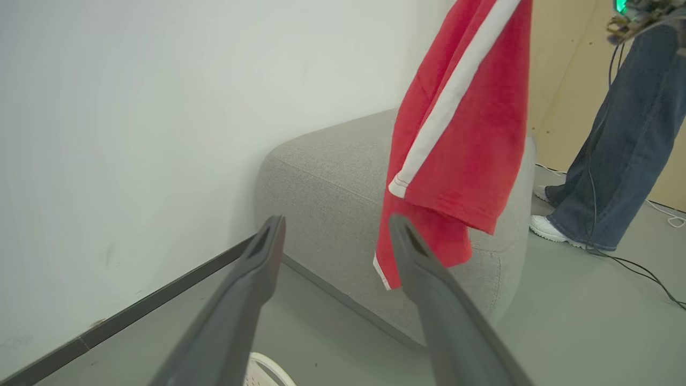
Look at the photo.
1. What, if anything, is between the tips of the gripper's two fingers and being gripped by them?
Nothing that can be seen
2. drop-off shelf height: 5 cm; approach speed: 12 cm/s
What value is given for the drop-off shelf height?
5 cm
3. Distance of the spot at pixel (507, 365) from the lens? [inches] A rough figure will do.
2 in
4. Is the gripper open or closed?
The gripper is open.
5. Depth estimate for the spot at pixel (105, 127), please. [inches] A rough figure will do.
15 in
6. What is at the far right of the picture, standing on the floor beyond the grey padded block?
It is a person, seen from the legs down.
7. Who's farther from the camera here, the white shoe near (546, 228) or the seat near (326, 176)?
The white shoe
